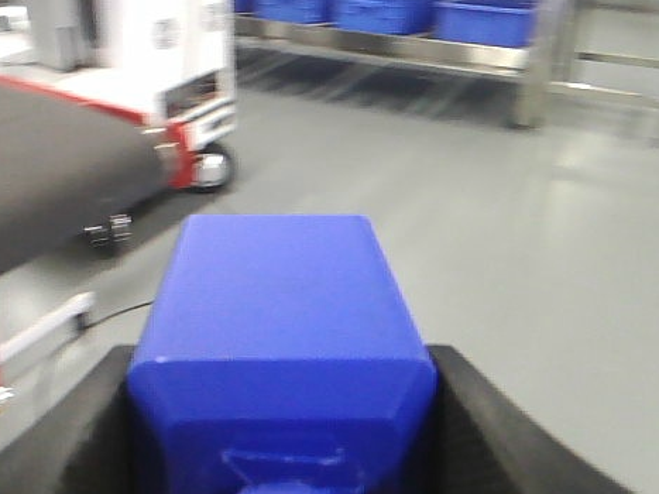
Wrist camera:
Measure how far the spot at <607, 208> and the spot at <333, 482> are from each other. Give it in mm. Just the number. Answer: 2368
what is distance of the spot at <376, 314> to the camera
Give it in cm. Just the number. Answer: 11.4
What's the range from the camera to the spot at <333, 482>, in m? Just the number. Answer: 0.098
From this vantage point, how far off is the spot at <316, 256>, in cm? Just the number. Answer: 13.4
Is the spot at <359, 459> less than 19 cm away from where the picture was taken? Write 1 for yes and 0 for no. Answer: 1
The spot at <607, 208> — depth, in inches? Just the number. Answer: 90.1
